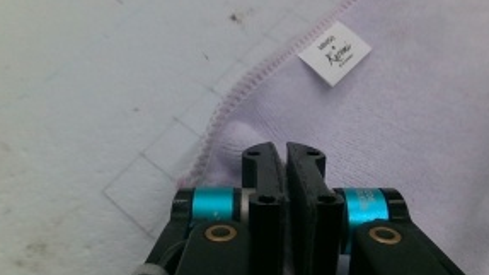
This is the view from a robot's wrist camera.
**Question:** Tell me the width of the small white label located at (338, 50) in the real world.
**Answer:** 20 millimetres

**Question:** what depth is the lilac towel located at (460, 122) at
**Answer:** 143 millimetres

